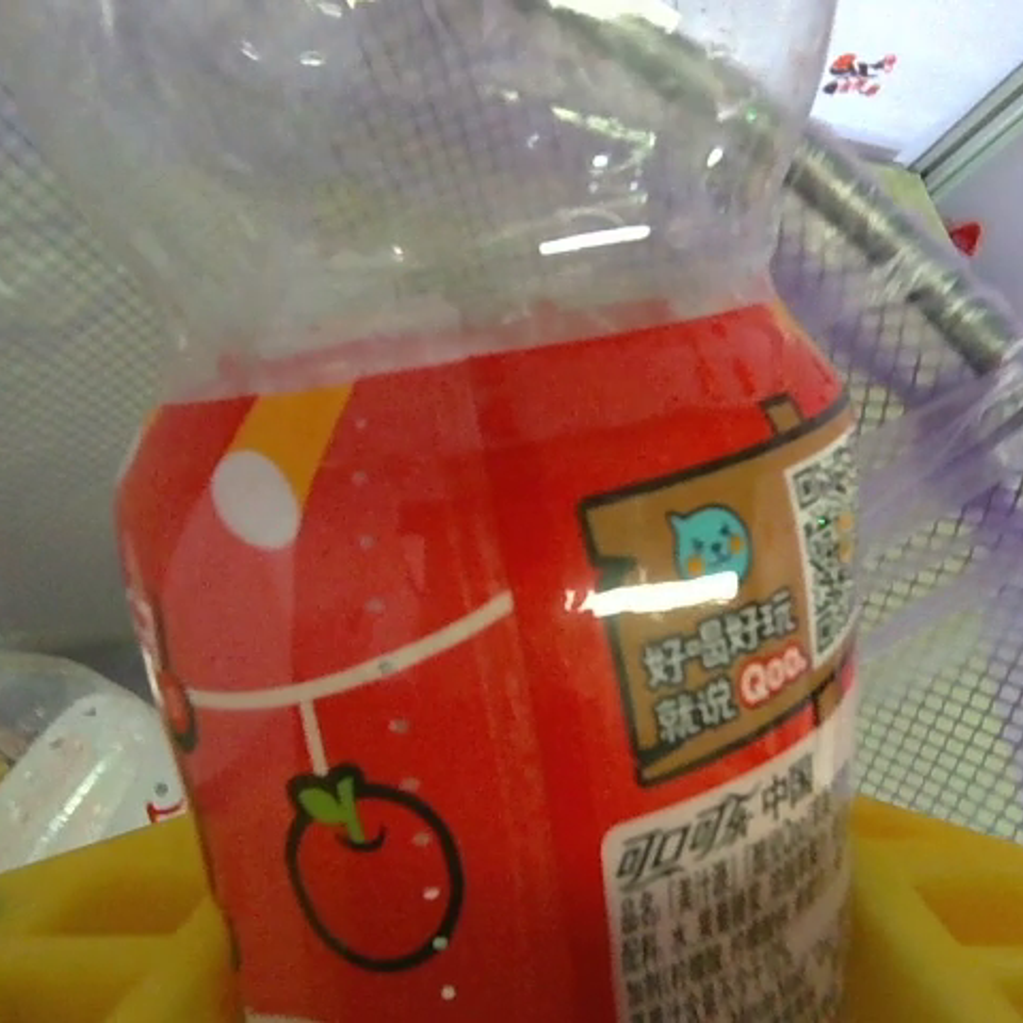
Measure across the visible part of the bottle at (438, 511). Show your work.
Physical size ≈ 5.1 cm
Opposite edges: (118, 511), (851, 511)
Size in pixels = 851 - 118 = 733 px
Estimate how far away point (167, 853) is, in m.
0.073
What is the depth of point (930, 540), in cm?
14.2
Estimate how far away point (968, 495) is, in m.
0.138
